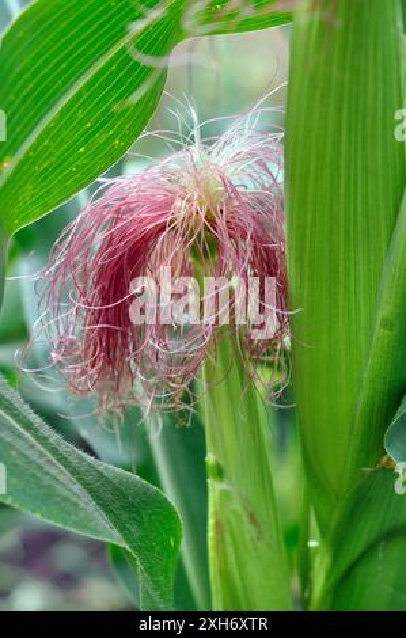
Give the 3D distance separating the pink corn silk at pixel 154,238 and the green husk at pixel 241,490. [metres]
0.121 metres
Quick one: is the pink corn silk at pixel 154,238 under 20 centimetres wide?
yes
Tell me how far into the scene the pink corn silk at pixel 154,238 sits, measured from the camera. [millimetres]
566 millimetres
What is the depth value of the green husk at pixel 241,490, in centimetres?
58.1 centimetres
